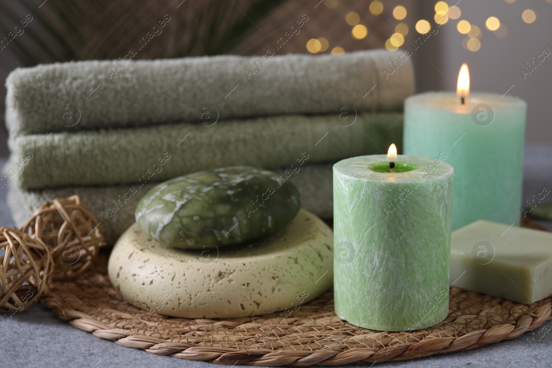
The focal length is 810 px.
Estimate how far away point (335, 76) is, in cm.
57.2
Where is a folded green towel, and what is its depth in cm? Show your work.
Location: (201, 88)
Opposite edges: (8, 99), (411, 77)
Size in pixels = √((411 - 8)² + (99 - 77)²) = 404 px
Physical size ≈ 27.3 cm
Depth = focal length × physical size / size in pixels = 810 × 27.3 / 404 = 54.7 cm
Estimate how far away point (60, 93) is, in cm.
52.8
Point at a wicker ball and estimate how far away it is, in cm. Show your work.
Location: (67, 235)
Opposite edges: (47, 202), (86, 268)
Size in pixels = √((86 - 47)² + (268 - 202)²) = 77 px
Physical size ≈ 4.8 cm
Depth = focal length × physical size / size in pixels = 810 × 4.8 / 77 = 50.5 cm
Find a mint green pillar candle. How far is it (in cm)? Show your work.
Location: (391, 241)
Opposite edges: (391, 160), (391, 330)
Size in pixels = 330 - 160 = 170 px
Physical size ≈ 9.1 cm
Depth = focal length × physical size / size in pixels = 810 × 9.1 / 170 = 43.4 cm
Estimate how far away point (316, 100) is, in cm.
57.4
